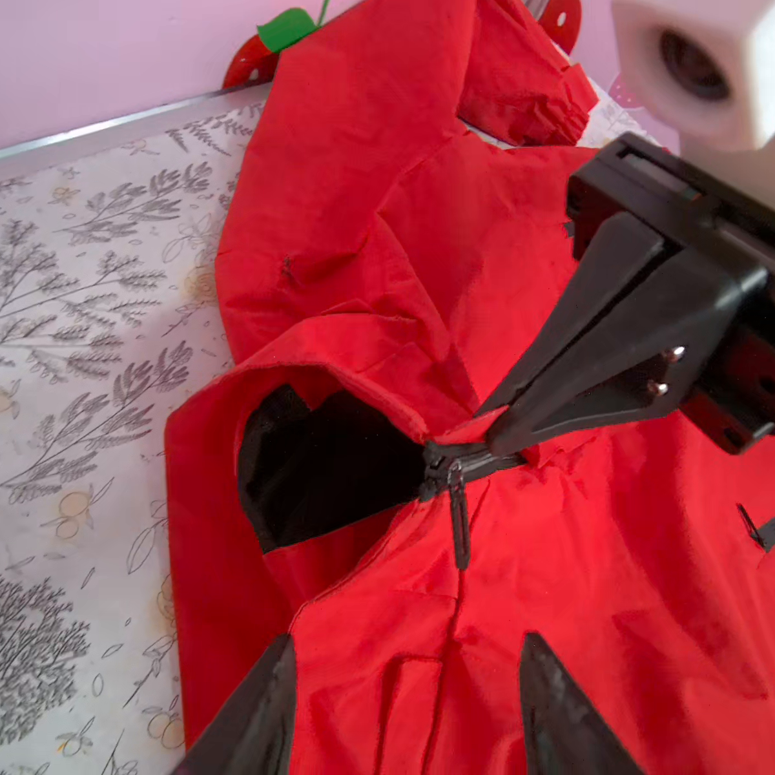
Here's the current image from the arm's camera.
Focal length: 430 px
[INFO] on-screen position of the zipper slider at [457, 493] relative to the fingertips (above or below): above
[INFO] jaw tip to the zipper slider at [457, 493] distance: 57 mm
